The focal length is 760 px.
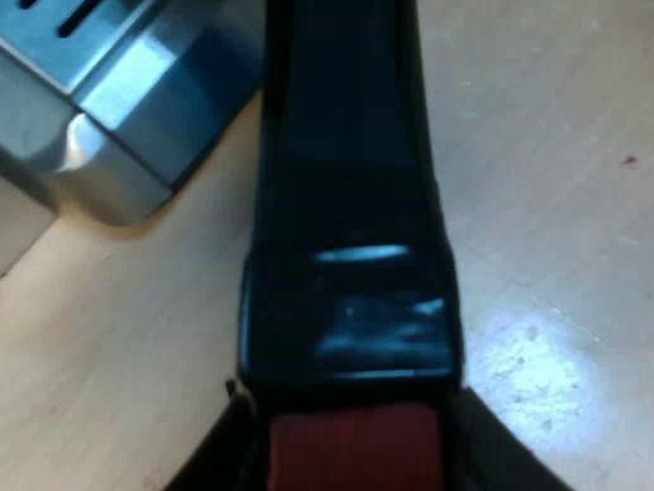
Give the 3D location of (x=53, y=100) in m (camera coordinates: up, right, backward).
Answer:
(0.041, -0.077, -0.218)

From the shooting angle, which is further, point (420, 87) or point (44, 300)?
point (44, 300)

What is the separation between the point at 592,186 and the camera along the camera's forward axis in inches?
10.19

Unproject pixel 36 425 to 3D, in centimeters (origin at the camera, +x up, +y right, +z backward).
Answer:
(-5.9, -9.5, -25.0)

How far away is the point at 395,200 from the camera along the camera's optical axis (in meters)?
0.093

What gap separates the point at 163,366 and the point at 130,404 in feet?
0.052

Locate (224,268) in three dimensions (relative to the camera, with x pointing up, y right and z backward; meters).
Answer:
(-0.008, -0.035, -0.260)

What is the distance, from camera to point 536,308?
25.0 centimetres

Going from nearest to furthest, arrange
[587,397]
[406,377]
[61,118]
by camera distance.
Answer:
[406,377]
[61,118]
[587,397]

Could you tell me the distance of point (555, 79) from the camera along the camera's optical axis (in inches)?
10.61

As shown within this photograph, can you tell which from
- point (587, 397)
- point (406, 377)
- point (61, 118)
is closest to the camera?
point (406, 377)

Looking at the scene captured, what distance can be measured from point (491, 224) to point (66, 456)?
0.158 meters

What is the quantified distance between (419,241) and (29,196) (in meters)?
0.187

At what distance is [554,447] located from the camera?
0.238 meters

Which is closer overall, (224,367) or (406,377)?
(406,377)

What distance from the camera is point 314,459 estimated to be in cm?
8.9

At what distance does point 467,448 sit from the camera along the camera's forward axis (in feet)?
0.295

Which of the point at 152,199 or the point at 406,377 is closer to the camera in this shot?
the point at 406,377

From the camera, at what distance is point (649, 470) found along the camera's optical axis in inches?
9.23

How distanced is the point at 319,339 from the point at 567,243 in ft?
0.608

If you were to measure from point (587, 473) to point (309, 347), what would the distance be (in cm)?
17.9

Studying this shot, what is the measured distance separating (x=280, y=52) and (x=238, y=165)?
169 mm

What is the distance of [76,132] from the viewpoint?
21.7 centimetres
